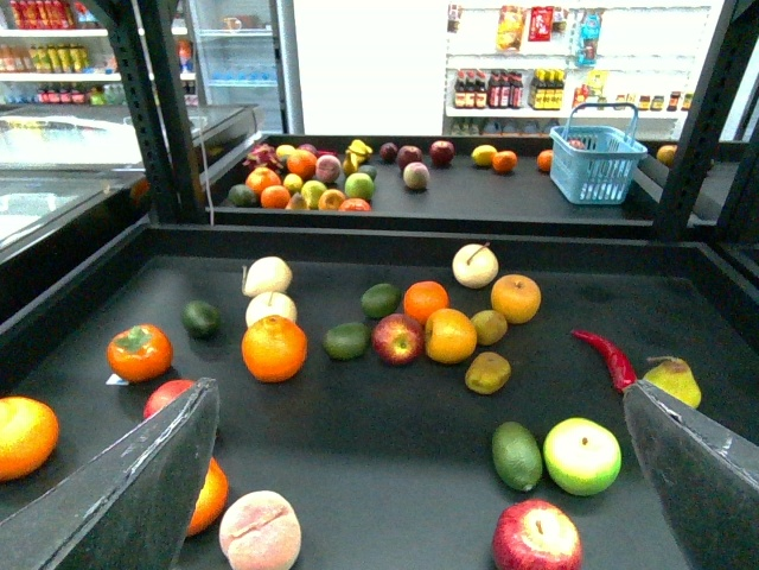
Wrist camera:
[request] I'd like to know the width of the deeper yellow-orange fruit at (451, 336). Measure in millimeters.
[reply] 84 millimeters
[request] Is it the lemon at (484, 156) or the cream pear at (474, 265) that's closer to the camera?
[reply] the cream pear
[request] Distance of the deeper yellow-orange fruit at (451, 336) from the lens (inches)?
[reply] 29.5 inches
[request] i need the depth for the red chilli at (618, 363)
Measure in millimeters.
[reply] 746 millimeters
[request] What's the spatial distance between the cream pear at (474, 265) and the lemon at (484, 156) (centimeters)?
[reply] 100.2 centimeters
